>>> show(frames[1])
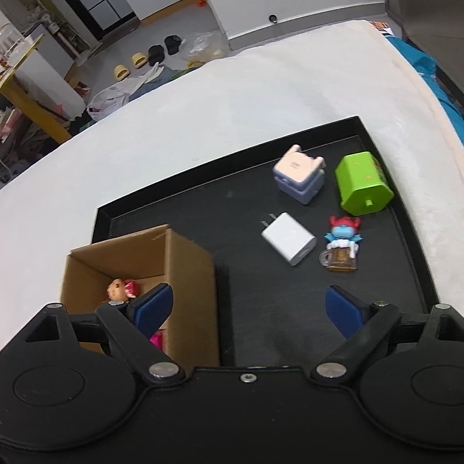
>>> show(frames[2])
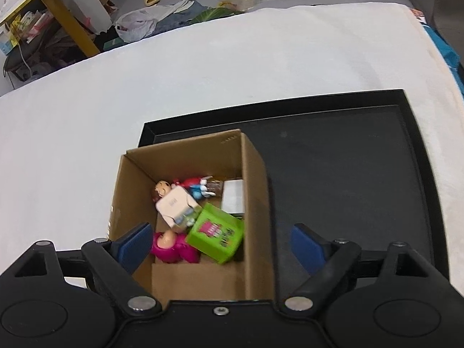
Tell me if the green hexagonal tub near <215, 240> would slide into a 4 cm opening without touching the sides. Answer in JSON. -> {"value": false}
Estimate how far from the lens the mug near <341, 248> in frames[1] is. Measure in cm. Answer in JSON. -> {"value_cm": 27.6}
